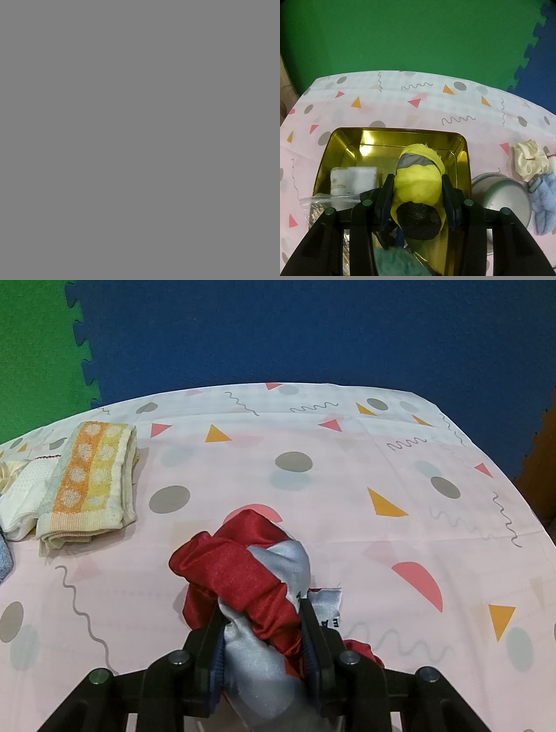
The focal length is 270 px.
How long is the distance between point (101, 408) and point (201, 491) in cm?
29.6

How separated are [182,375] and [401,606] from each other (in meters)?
0.392

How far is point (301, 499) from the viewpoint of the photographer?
186 millimetres

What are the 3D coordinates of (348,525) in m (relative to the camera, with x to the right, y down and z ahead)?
(0.046, 0.012, 0.169)

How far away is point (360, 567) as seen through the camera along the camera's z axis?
0.478 feet

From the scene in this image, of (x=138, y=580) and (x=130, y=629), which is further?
(x=138, y=580)

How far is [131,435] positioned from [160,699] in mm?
217

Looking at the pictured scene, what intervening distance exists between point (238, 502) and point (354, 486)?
0.290ft

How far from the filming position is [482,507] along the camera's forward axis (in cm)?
19.4

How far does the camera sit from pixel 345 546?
0.156m

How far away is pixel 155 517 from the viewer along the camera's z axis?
0.557 feet

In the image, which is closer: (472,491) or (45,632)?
(45,632)

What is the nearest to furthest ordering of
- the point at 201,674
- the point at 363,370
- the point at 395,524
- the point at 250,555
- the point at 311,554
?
the point at 201,674 < the point at 250,555 < the point at 311,554 < the point at 395,524 < the point at 363,370

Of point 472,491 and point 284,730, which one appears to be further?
point 472,491

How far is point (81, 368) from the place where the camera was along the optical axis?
0.303 m

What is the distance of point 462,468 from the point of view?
242mm

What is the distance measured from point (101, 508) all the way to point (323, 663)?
0.157 meters

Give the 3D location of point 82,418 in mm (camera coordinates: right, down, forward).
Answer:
(-292, -144, 316)

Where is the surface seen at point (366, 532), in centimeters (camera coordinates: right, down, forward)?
(5.7, 1.6, 16.6)

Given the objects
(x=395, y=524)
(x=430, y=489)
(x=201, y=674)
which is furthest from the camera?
(x=430, y=489)

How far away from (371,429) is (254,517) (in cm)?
21.7

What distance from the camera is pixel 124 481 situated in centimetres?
18.0

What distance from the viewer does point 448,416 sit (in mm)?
417
